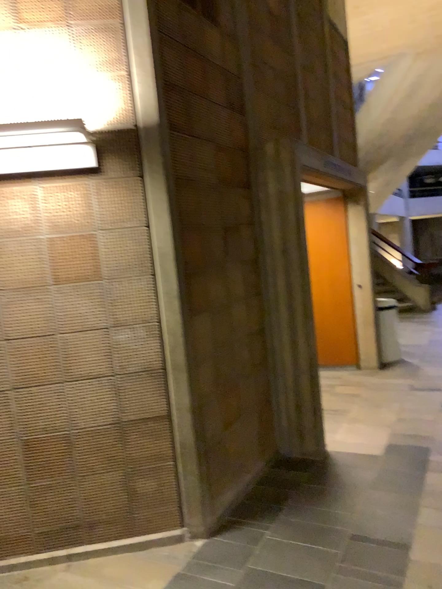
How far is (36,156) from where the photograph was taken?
2.36m

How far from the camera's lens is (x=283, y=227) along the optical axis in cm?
341

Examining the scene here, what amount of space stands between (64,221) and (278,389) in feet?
6.44

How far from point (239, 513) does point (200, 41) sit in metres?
2.79

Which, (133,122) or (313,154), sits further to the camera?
(313,154)

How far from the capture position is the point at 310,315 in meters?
3.56

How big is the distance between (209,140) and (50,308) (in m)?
1.36

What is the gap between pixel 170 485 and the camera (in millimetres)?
2648

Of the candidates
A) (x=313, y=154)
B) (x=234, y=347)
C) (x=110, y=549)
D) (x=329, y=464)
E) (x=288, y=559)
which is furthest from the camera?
(x=313, y=154)

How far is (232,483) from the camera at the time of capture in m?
2.99

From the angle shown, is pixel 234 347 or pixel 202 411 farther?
pixel 234 347

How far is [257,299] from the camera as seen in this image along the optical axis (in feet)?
11.4

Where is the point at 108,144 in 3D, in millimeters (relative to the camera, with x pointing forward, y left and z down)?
(2492, 568, -727)

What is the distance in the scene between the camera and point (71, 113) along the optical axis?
8.01ft

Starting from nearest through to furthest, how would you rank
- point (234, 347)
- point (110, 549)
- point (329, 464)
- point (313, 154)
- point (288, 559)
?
point (288, 559) → point (110, 549) → point (234, 347) → point (329, 464) → point (313, 154)

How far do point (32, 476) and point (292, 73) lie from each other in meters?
3.76

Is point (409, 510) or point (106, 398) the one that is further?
point (409, 510)

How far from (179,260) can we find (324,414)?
2439mm

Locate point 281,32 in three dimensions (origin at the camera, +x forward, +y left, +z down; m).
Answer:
(4.14, -0.51, -2.16)

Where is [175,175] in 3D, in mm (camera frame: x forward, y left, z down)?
(2604, 239, -601)

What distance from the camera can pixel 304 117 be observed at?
450 cm

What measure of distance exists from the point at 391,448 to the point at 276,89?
291cm

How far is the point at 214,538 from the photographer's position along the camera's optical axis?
264 centimetres
